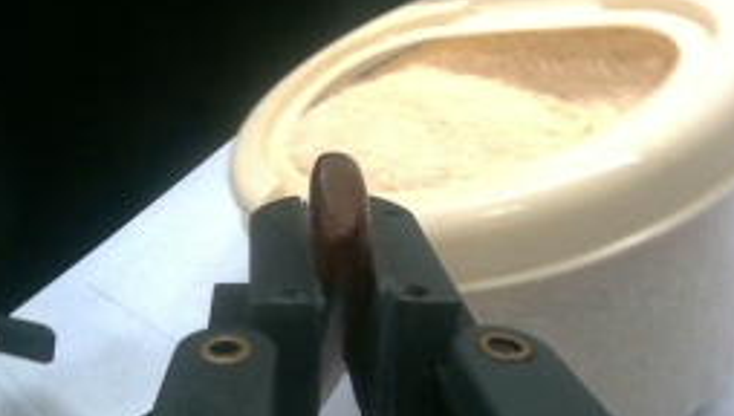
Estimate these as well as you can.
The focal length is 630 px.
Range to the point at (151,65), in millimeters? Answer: Roughly 1258 millimeters.
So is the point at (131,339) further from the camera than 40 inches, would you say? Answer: No
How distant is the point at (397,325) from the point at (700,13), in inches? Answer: About 7.6 inches.
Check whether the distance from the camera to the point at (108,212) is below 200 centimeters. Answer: Yes
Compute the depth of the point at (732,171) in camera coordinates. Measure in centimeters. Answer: About 18.2 centimeters.
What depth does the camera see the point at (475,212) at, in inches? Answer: The depth is 6.9 inches.
